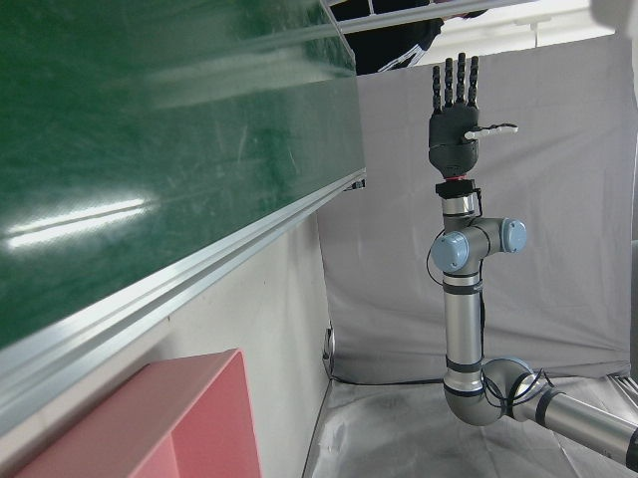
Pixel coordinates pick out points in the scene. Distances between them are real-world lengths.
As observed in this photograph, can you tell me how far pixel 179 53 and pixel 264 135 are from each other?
123 millimetres

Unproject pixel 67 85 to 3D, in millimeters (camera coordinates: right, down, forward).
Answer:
(-74, -45, 134)

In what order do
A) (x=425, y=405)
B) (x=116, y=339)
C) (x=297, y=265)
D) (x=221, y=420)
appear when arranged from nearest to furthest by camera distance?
(x=116, y=339)
(x=221, y=420)
(x=297, y=265)
(x=425, y=405)

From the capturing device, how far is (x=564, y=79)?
4.175 feet

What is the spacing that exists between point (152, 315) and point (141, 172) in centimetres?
5.3

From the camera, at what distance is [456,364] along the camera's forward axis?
101.6 centimetres

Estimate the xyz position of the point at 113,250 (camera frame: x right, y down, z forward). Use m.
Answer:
(-0.068, 0.004, 0.150)

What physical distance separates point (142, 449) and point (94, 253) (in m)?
0.24

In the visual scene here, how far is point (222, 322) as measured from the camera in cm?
70.2

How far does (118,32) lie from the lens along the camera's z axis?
0.527 feet

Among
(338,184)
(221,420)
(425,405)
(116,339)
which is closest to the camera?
(116,339)

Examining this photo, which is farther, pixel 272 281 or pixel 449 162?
pixel 449 162

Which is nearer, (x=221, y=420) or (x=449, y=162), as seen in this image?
(x=221, y=420)

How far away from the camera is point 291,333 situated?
1076 millimetres

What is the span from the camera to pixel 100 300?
0.14 metres

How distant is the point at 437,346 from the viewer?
58.88 inches

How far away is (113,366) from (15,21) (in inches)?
15.68

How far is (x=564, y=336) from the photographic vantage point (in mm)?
1421

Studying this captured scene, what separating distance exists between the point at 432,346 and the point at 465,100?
2.644ft

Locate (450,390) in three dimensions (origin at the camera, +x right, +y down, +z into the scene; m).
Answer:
(0.292, 0.344, 1.037)

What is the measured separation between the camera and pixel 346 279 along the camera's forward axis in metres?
1.51

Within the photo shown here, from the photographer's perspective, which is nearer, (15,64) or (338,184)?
(15,64)

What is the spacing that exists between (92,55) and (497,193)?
4.493ft
